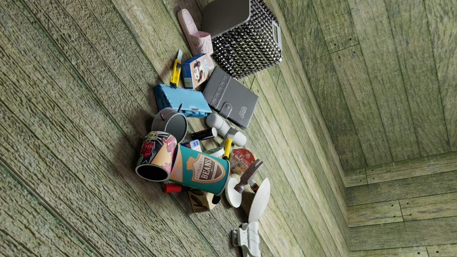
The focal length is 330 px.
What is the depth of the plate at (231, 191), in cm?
115.9
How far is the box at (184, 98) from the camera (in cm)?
101.2
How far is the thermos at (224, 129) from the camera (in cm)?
121.4
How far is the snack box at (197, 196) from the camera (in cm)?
96.1
